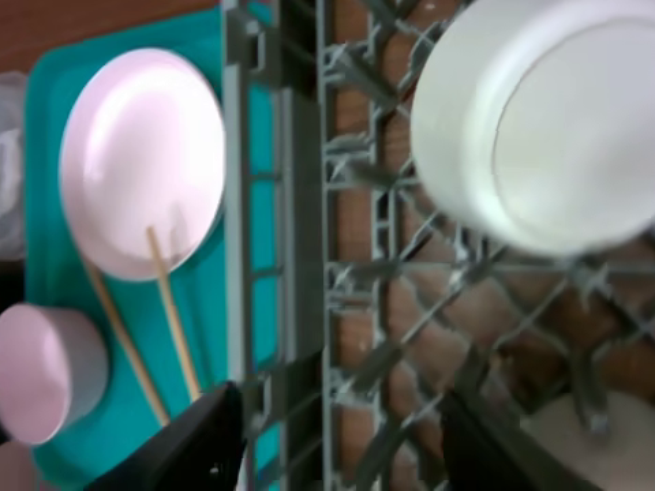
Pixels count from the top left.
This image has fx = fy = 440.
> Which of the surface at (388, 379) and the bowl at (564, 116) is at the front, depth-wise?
bowl at (564, 116)
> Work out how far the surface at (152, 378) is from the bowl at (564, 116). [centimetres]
36.5
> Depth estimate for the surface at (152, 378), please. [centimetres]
38.3
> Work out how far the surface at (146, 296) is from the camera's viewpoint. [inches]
15.2
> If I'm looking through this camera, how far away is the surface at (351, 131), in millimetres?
296
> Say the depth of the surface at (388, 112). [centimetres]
27.9
